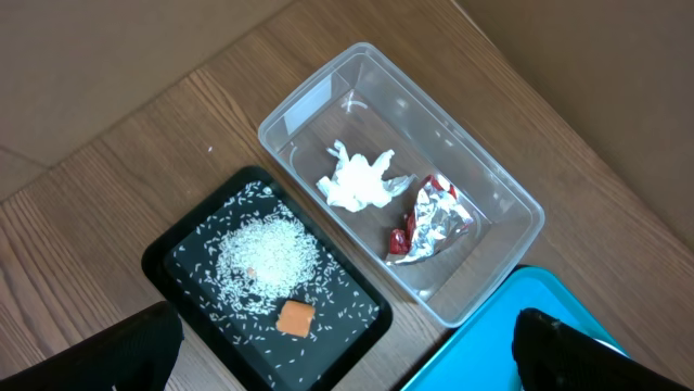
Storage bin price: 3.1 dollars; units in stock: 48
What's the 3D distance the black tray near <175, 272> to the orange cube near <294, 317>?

About 16.4 cm

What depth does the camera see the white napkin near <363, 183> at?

About 45.8 cm

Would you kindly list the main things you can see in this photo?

Black tray, white grains, orange block, clear container, crumpled white tissue, red and silver foil, blue tray

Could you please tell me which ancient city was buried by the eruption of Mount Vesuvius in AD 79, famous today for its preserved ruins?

Pompeii

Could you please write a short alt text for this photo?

A black tray of white grains and an orange block sits beside a clear container on a wooden table.

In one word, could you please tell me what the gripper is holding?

Nothing

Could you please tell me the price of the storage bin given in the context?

3.1 dollars

